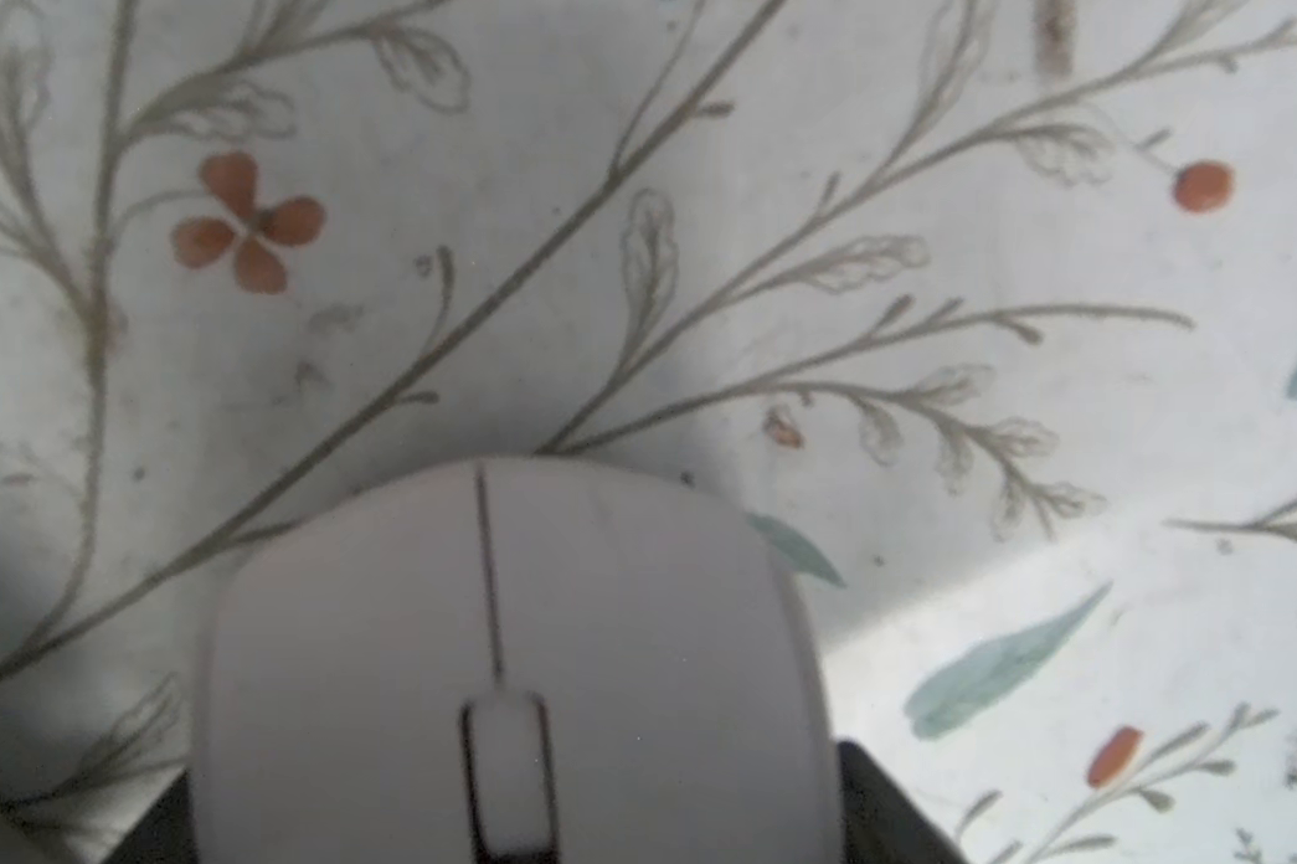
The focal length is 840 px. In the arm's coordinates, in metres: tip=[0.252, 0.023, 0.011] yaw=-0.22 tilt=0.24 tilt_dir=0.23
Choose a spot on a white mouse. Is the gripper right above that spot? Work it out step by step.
White mouse: at (407, 636)
Spot straight below the gripper: (536, 719)
Offset right in the picture ~ -0.015 m
Offset up in the picture ~ 0.030 m
Picture right, in the arm's axes = (cos(yaw), sin(yaw)) = (cos(-0.22), sin(-0.22)) = (0.976, -0.218)
Picture up, in the arm's axes = (-sin(yaw), cos(yaw)) = (0.218, 0.976)
Move = offset right * picture right + offset up * picture up = -0.015 * (0.976, -0.218) + 0.030 * (0.218, 0.976) = (-0.008, 0.033) m
Goal = tip + move = (0.252, 0.023) + (-0.008, 0.033) = (0.244, 0.056) m
Distance to move = sqrt((-0.008)**2 + 0.033**2) = 0.034 m
Lined up (within 0.02 m)? 0.034 >= 0.02, so no
